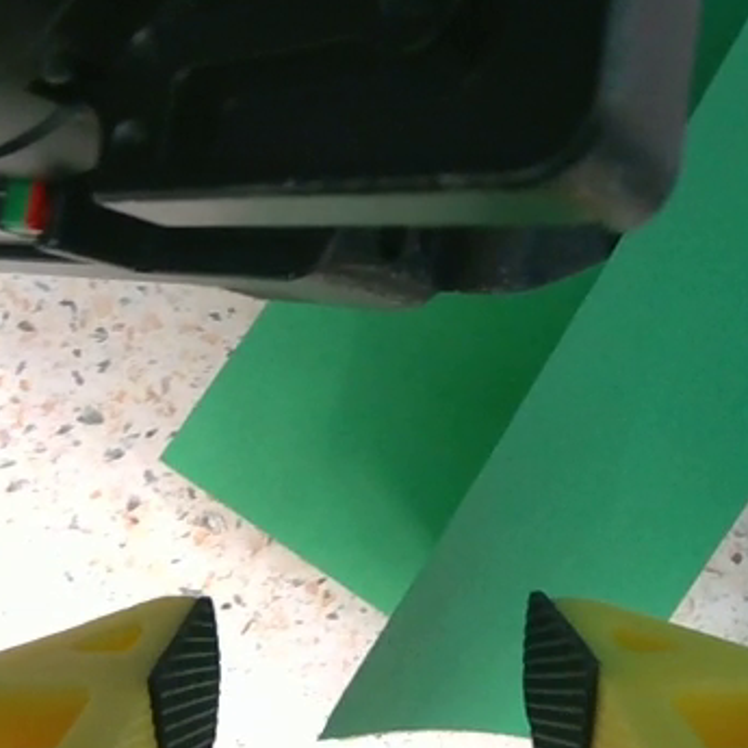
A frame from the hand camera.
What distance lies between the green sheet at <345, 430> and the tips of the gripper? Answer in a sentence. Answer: From the fingertips, the distance to the green sheet at <345, 430> comes to 6.7 centimeters.
